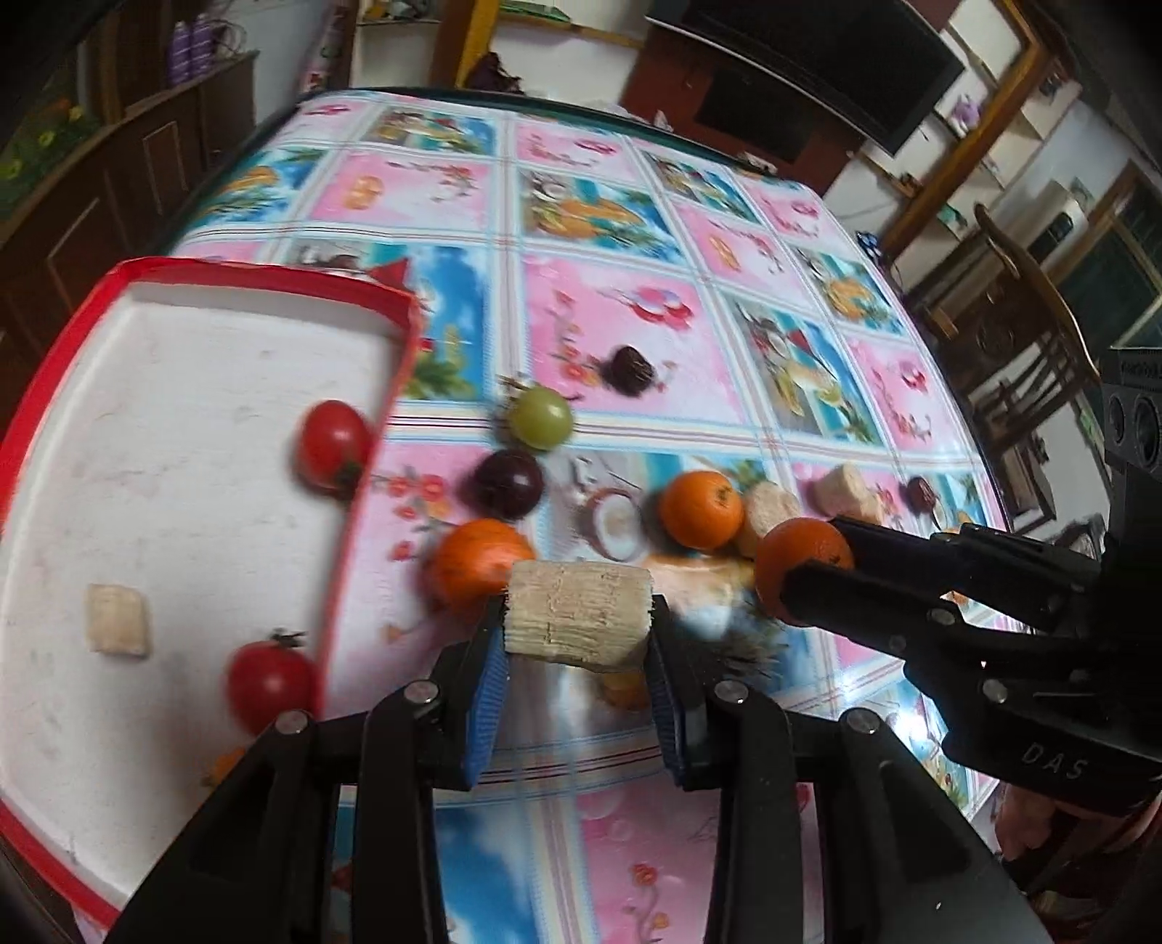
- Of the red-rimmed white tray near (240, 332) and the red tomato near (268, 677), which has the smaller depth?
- the red tomato
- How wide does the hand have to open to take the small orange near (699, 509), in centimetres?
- 3.3 centimetres
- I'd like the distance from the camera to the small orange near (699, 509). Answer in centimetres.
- 17.4 centimetres
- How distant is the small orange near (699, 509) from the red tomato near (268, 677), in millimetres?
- 164 millimetres
